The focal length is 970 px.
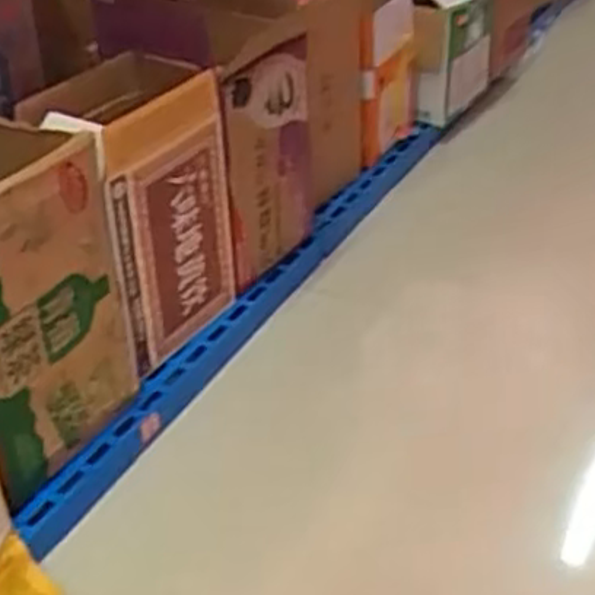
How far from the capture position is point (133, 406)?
4.015 ft

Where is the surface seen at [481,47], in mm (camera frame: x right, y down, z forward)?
(375, -508, 1982)

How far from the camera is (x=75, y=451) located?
1.17 metres

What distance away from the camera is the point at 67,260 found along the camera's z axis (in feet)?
3.53

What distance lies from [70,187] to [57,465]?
33.7cm

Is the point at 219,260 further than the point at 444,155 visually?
No

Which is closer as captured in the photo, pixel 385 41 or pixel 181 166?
pixel 181 166

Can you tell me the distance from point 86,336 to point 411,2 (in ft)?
3.28

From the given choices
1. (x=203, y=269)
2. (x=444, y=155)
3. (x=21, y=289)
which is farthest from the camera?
(x=444, y=155)

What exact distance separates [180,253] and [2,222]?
1.061ft

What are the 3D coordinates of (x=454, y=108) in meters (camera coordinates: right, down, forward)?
(0.312, -0.376, 1.936)

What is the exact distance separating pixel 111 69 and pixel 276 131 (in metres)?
0.26

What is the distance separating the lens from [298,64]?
135.8 centimetres

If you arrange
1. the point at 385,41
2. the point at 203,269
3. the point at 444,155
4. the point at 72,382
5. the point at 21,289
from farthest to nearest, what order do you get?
the point at 444,155
the point at 385,41
the point at 203,269
the point at 72,382
the point at 21,289

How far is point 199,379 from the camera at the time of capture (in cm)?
133.6

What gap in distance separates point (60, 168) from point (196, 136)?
23.5 centimetres

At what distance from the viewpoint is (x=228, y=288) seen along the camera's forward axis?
1.39m

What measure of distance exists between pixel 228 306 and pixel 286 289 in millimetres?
138

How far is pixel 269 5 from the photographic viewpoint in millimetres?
1378

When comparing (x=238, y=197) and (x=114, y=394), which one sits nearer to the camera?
(x=114, y=394)

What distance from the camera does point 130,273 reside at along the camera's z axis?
1.20 meters

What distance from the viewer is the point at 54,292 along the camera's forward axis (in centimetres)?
106.7

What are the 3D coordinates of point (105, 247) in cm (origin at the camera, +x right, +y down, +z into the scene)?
(-22.6, -5.9, 114.2)
